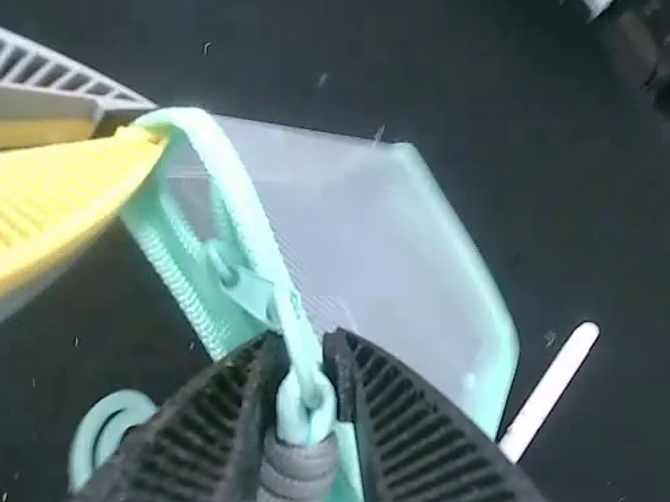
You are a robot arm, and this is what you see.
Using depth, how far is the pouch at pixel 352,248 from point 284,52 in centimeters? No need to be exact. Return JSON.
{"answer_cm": 12}

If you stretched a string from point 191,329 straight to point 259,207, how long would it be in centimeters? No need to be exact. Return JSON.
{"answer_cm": 17}

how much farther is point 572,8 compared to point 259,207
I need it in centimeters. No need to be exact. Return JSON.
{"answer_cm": 31}

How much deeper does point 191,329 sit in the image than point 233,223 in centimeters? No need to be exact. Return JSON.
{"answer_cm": 15}

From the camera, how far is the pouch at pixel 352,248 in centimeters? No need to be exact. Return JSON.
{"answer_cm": 35}

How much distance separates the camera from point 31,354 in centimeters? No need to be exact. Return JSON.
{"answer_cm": 27}

